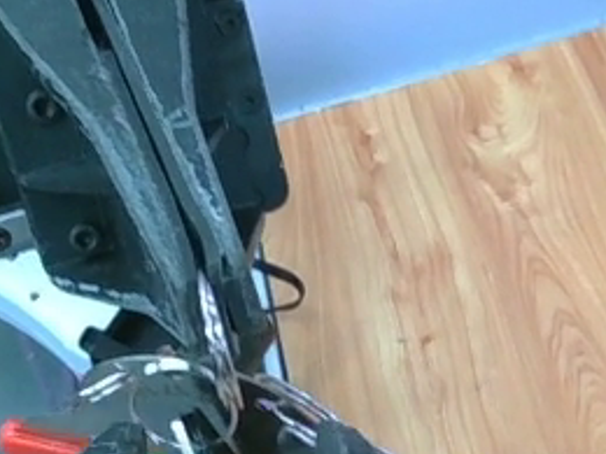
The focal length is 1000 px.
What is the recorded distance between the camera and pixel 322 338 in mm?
626

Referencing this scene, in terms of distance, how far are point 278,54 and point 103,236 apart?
576mm

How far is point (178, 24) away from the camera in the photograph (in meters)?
0.19

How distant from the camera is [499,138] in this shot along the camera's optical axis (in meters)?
0.70

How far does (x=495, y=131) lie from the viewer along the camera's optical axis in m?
0.70

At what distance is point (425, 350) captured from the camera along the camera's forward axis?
0.61 m

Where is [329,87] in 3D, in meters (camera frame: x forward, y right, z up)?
(0.815, 0.019, 0.109)

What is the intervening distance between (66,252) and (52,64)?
54 millimetres

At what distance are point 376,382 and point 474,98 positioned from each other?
0.770 ft

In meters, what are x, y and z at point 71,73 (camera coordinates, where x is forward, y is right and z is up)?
(0.183, -0.043, 0.028)

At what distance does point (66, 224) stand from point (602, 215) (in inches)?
18.90

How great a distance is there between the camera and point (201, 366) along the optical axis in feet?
0.53

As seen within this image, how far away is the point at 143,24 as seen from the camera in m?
0.19

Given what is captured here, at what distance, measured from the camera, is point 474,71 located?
743mm

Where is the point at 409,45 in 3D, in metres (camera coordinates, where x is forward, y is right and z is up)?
(0.796, 0.080, 0.138)

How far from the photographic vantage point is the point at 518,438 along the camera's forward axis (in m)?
0.56
